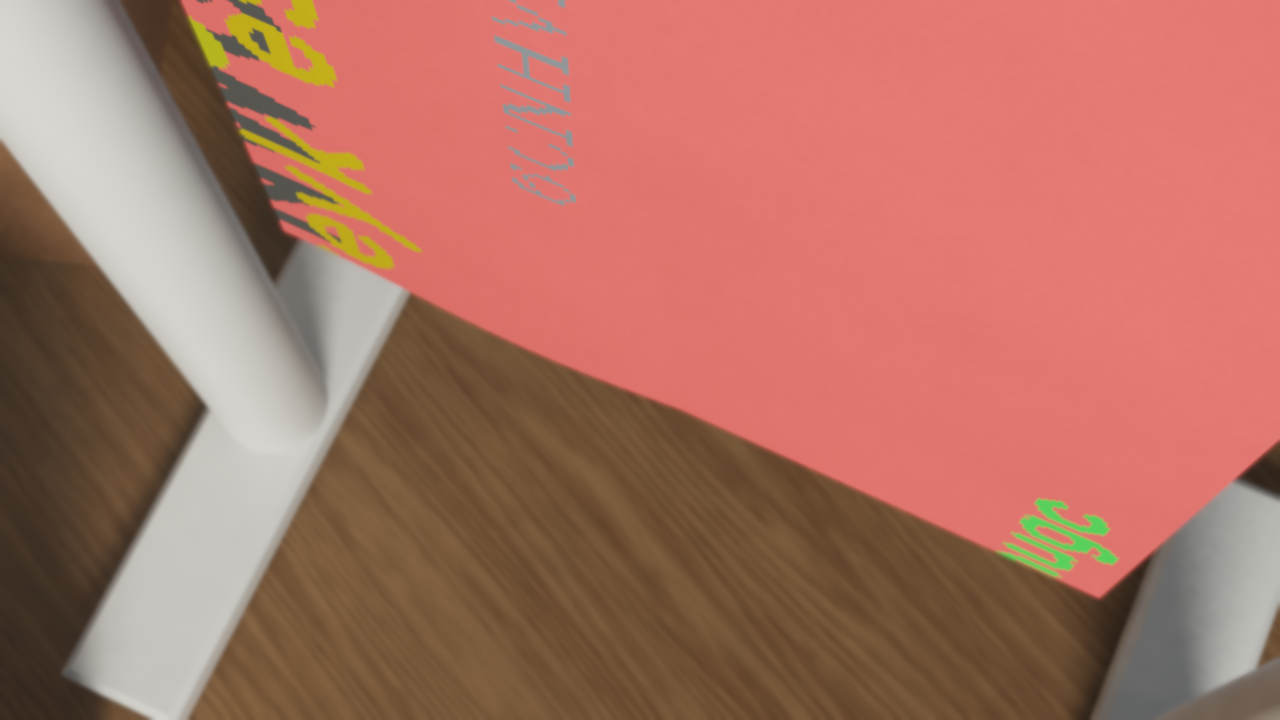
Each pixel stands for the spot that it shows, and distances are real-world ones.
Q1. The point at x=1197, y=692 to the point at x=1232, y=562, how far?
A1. 3.3 centimetres.

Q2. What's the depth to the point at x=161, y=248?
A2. 33.4 centimetres.

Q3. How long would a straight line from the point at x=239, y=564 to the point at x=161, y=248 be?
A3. 13.9 centimetres.

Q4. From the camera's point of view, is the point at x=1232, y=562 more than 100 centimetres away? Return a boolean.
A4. False

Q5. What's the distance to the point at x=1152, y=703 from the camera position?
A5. 44.3 centimetres.

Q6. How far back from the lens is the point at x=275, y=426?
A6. 44.2 centimetres.

